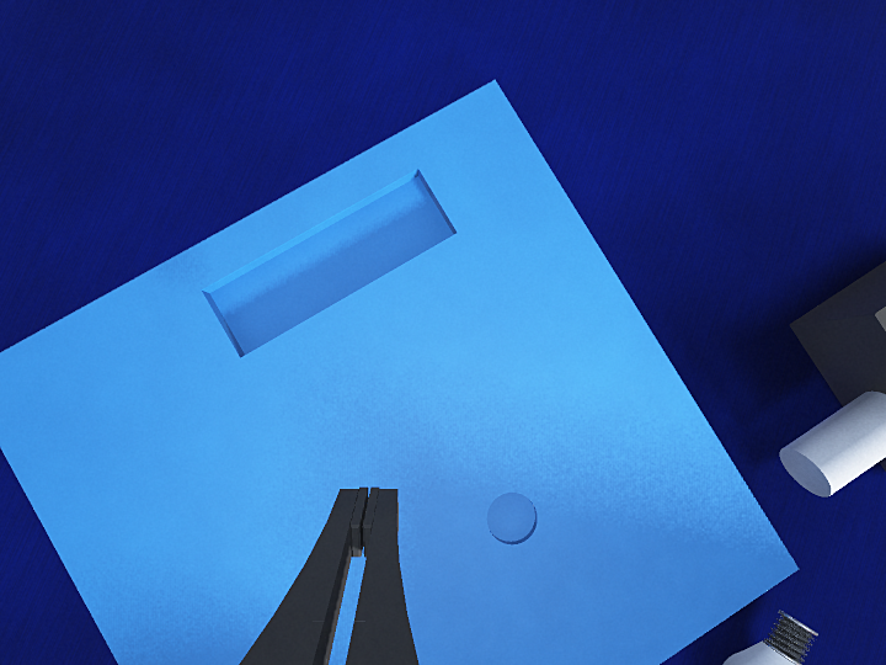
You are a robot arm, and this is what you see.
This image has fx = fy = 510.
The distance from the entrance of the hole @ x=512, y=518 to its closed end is 0.3cm.
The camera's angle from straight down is 5°.
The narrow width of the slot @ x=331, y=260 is 2.7cm.
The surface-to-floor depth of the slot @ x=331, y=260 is 0.7cm.
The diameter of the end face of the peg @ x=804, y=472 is 1.8cm.
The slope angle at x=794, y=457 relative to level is 89°.
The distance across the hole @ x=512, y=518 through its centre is 1.7cm.
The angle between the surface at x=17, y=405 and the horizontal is 0°.
